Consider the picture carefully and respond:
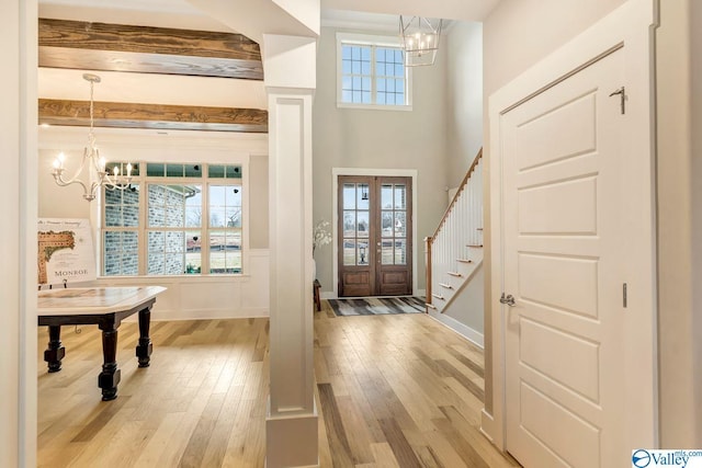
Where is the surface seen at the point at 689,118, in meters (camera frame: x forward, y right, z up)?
(1.08, 1.04, 0.35)

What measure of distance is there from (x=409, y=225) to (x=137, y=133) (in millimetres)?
5002

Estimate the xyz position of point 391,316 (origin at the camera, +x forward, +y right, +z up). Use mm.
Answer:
(5512, 626, -1286)

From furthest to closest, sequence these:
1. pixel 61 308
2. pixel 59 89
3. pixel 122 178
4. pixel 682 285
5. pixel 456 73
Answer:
pixel 456 73
pixel 122 178
pixel 59 89
pixel 61 308
pixel 682 285

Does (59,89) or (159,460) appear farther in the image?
(59,89)

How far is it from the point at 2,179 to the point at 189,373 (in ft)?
9.73

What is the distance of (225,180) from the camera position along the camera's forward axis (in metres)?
5.45

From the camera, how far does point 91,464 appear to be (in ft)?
6.49

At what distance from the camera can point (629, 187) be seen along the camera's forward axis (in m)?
1.27

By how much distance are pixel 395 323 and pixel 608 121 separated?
4.07 m

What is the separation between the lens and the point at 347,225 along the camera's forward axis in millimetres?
7133

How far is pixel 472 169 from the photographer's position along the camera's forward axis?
4.12 metres

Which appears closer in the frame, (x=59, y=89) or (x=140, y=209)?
(x=59, y=89)

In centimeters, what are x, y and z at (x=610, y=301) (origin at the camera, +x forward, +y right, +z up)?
(138, 102, -27)

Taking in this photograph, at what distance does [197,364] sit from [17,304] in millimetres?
2995

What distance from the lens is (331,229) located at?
7.02 metres

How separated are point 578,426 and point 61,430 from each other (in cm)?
304

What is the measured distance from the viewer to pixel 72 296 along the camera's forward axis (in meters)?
3.16

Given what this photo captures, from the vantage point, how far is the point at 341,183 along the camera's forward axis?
709 cm

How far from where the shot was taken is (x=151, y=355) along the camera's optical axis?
3.76 meters

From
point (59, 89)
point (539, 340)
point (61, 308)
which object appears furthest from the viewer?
point (59, 89)

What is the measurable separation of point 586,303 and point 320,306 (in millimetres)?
4997
